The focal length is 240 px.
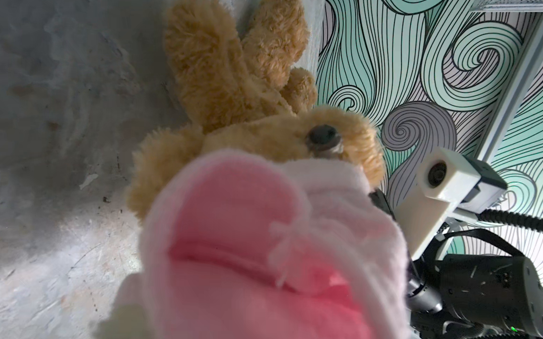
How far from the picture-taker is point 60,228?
0.13 metres

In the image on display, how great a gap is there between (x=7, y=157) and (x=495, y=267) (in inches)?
12.98

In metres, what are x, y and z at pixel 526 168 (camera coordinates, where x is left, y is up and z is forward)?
(-0.594, 0.003, 0.548)

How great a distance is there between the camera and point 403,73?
0.58m

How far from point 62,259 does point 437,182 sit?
255 millimetres

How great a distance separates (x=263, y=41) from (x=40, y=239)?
0.22m

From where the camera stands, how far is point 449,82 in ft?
1.81

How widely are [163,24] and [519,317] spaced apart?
1.090 ft

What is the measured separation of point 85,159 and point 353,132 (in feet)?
0.48

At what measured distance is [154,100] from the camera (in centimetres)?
16.9

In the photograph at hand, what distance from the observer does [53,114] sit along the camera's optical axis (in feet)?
0.38

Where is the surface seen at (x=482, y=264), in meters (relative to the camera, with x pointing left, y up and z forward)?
(-0.186, -0.078, 0.204)

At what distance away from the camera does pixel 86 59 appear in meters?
0.13

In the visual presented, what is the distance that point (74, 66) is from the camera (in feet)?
0.40

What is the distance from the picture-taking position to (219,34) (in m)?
0.15

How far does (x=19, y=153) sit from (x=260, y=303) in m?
0.13

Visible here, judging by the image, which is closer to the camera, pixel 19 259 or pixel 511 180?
pixel 19 259

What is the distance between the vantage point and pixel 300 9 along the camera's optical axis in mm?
249

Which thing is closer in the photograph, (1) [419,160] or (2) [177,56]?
(2) [177,56]

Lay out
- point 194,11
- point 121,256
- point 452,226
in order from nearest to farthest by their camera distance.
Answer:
1. point 194,11
2. point 121,256
3. point 452,226

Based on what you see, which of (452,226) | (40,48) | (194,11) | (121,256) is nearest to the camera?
(40,48)

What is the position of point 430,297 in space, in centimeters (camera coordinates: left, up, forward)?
(-15.4, -11.7, 22.5)

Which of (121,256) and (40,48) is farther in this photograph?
(121,256)
